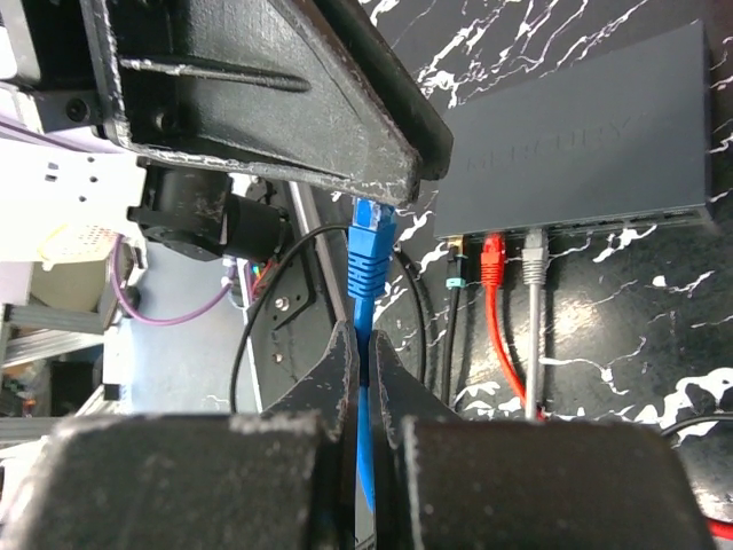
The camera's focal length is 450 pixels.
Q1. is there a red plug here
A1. Yes

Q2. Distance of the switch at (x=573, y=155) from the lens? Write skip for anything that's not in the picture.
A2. About 25.8 cm.

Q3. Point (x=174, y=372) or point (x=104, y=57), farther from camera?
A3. My answer is point (x=174, y=372).

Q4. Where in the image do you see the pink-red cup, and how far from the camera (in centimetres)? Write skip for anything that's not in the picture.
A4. skip

